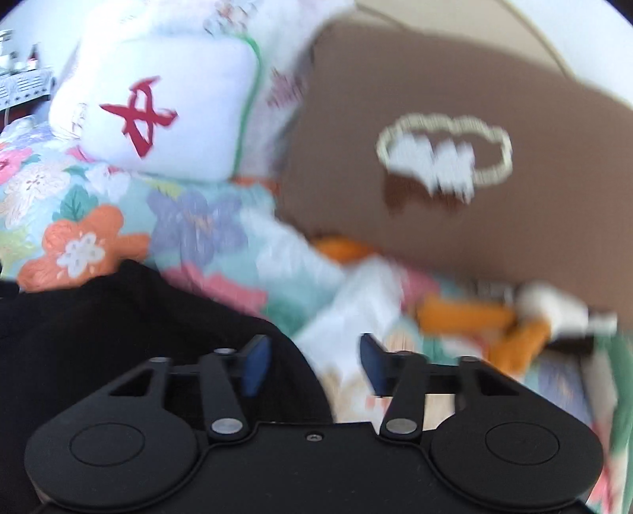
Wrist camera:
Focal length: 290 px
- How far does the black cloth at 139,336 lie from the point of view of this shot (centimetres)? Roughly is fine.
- 19 centimetres
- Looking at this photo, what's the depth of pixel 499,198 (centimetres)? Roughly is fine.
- 27 centimetres
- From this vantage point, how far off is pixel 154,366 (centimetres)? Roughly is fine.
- 8 centimetres
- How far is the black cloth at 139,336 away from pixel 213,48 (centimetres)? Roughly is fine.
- 36 centimetres
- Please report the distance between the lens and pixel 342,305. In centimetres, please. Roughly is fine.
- 27 centimetres
